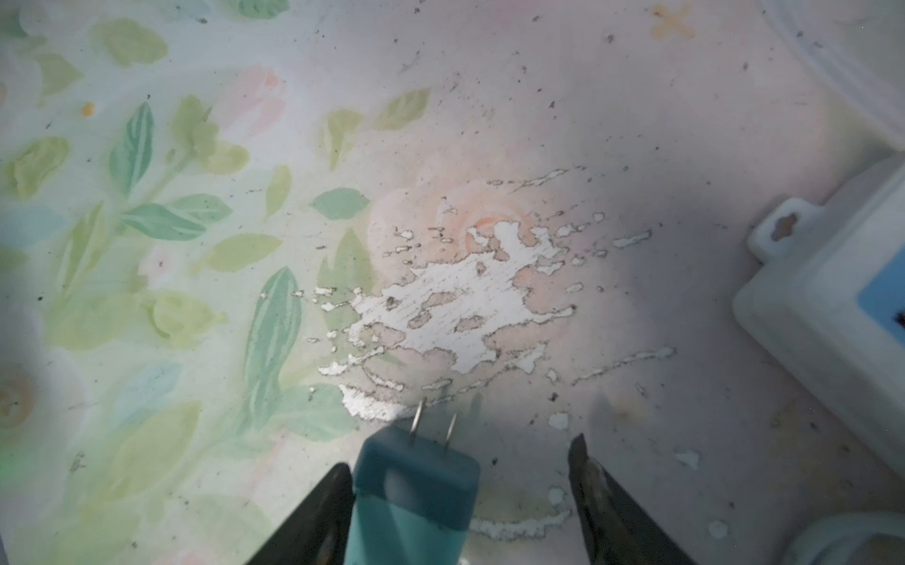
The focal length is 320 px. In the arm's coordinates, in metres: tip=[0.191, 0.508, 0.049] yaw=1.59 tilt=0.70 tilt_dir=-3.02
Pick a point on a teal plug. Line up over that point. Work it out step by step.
Teal plug: pixel (415, 488)
Spot straight below the gripper: (461, 466)
Gap right in the picture ≈ -0.014 m
Gap up in the picture ≈ -0.005 m
Picture right, in the arm's axes = (cos(yaw), sin(yaw)) = (cos(1.59), sin(1.59)) = (-0.019, 1.000)
Picture up, in the arm's axes = (-sin(yaw), cos(yaw)) = (-1.000, -0.019)
Move = gap right · picture right + gap up · picture up = -0.014 · (-0.019, 1.000) + (-0.005) · (-1.000, -0.019) = (0.005, -0.014) m
Target = tip + move = (0.191, 0.508) + (0.005, -0.014) = (0.196, 0.494) m
Distance to move = √(0.005² + (-0.014)²) = 0.015 m
Lined up to begin with (within 0.02 m)? 0.015 < 0.02, so yes
